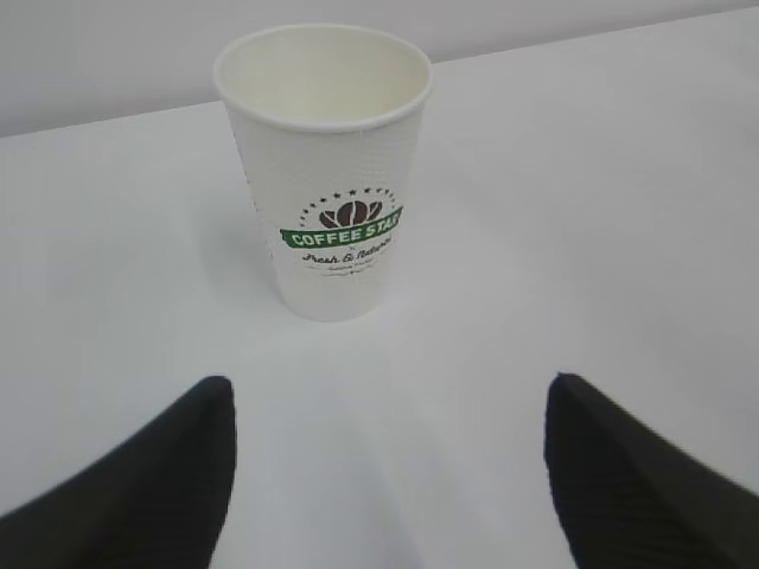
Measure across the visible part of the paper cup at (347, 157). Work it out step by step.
Physical size ≈ 11.5 cm
Endpoints: (307, 25), (385, 277)
Size in the image = √((385 - 307)² + (277 - 25)²) = 264 px
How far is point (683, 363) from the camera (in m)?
0.280
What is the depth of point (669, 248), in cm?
34.4
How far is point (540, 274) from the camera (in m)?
0.321
